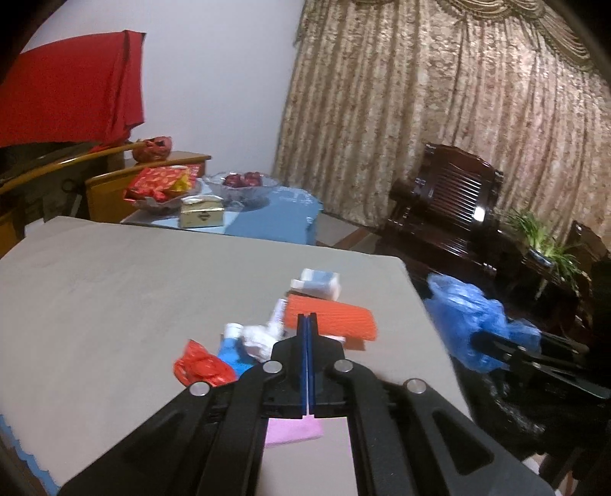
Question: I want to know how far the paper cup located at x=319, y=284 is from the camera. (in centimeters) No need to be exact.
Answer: The depth is 38 centimeters.

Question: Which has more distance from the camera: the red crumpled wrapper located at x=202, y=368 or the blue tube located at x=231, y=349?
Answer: Looks like the blue tube.

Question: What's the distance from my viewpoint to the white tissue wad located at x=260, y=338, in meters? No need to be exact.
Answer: I'd say 0.25 meters.

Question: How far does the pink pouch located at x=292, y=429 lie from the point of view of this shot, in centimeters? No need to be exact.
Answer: 19 centimeters or so.

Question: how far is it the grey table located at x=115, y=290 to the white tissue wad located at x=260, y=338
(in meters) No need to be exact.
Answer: 0.30 meters

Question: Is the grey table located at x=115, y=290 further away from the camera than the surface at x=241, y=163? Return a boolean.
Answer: false

